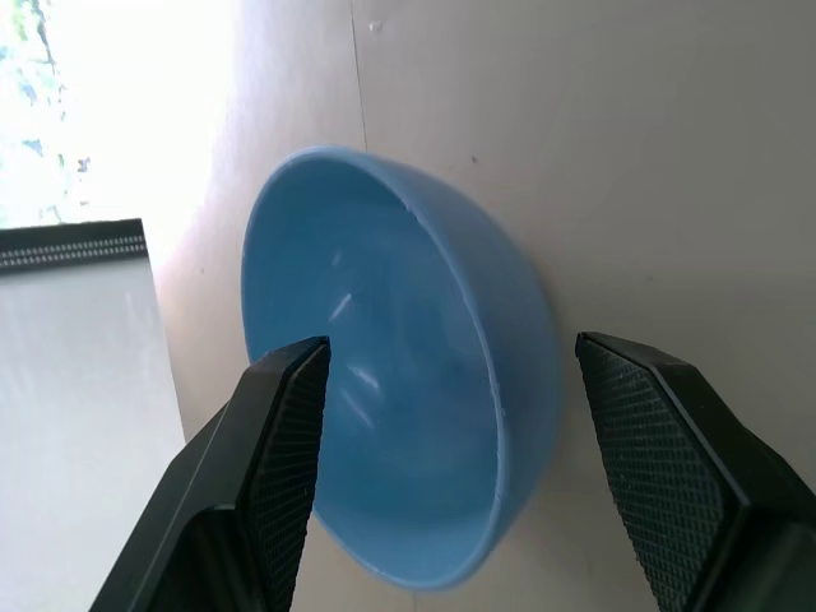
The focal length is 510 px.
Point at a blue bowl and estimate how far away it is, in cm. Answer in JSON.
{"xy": [370, 255], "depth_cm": 18.3}
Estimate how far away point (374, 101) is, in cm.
20.1
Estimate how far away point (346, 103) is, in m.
0.22
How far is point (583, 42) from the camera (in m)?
0.13
